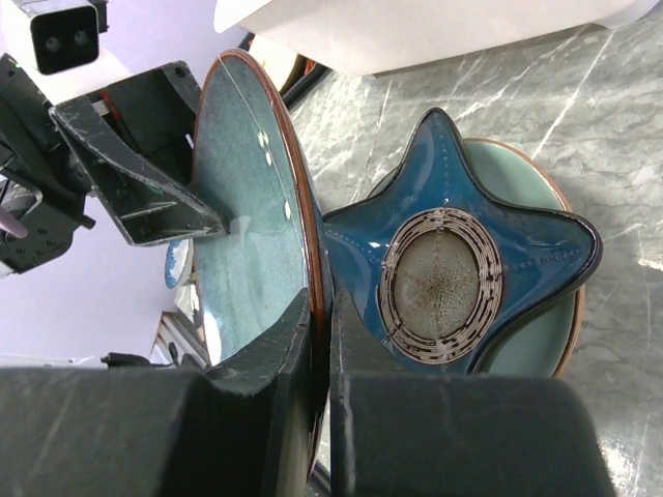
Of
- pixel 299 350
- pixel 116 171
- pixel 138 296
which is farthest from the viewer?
pixel 138 296

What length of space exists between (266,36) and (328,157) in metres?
0.155

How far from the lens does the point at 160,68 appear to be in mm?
282

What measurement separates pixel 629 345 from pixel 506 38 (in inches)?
8.61

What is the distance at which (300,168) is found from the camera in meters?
0.125

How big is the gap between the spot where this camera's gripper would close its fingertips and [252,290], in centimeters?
9.7

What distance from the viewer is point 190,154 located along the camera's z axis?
0.976ft

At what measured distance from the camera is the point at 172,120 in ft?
0.951

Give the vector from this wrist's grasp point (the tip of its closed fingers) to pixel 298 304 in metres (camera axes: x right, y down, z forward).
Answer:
(-0.007, -0.001, -0.028)

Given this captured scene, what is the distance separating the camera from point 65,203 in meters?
0.335

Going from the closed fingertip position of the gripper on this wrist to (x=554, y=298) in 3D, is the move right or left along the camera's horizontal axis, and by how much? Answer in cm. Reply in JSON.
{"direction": "right", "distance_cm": 10.3}

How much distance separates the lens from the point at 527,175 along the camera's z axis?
228 mm

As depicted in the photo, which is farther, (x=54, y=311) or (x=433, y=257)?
(x=54, y=311)

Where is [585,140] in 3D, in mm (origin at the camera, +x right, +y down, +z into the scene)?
(159, -68, 260)

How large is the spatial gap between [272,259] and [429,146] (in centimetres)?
13.3

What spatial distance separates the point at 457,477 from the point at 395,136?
40.2cm

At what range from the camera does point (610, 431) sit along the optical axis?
0.713ft

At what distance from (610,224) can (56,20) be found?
34.8cm

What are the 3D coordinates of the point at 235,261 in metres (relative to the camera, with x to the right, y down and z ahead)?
(-0.064, 0.009, 0.250)

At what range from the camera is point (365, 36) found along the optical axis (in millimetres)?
337

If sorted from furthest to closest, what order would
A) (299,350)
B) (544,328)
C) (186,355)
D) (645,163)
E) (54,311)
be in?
(54,311) → (186,355) → (645,163) → (544,328) → (299,350)

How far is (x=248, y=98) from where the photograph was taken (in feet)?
0.605

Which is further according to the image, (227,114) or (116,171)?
(116,171)

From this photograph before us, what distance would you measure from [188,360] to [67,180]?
0.445m

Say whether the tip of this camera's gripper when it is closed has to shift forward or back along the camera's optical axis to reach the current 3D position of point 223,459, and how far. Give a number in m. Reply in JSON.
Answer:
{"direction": "back", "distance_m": 0.107}

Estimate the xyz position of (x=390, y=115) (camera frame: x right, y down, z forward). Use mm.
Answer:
(52, -135, 420)
